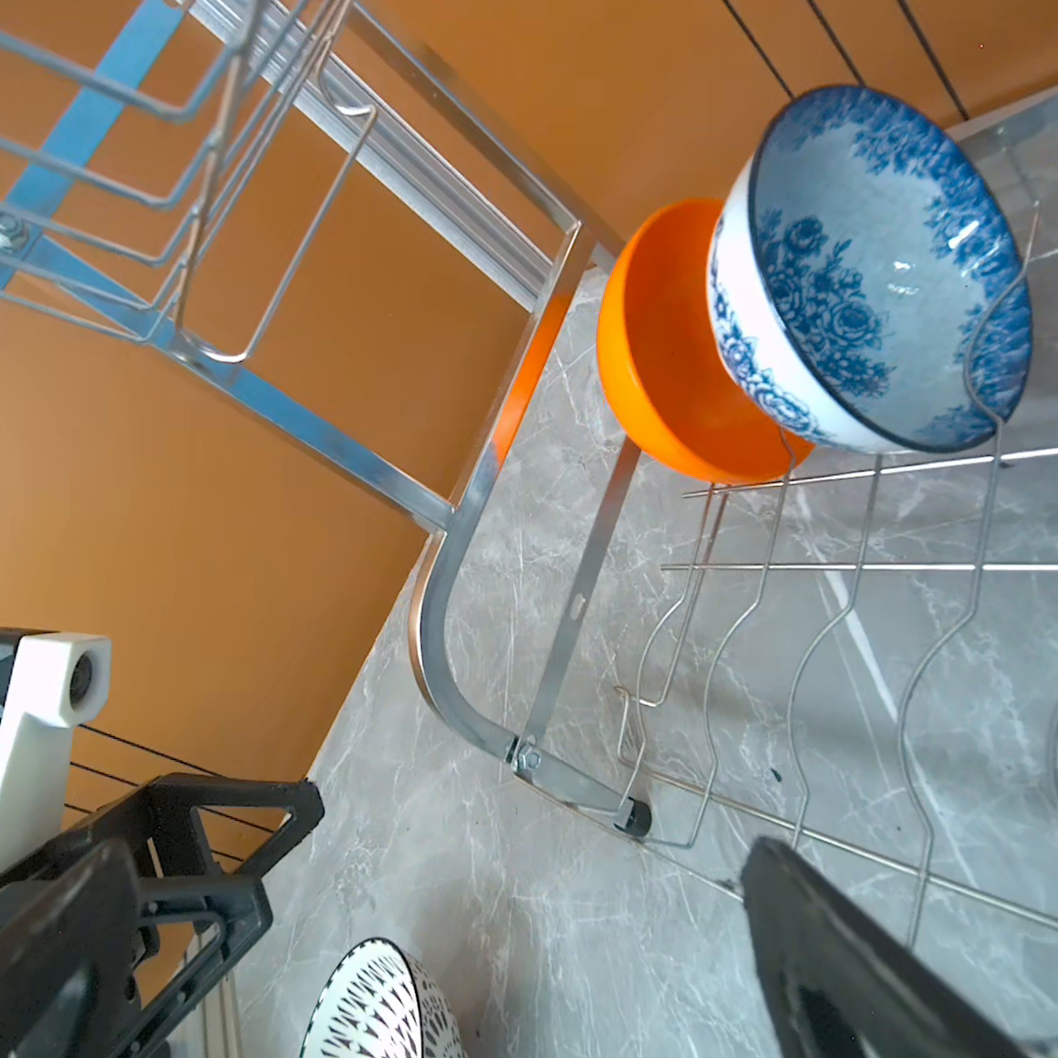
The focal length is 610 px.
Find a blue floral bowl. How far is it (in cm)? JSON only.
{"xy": [856, 285], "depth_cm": 24.4}
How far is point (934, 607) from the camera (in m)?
0.23
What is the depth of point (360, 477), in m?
0.24
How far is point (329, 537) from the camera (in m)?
0.67
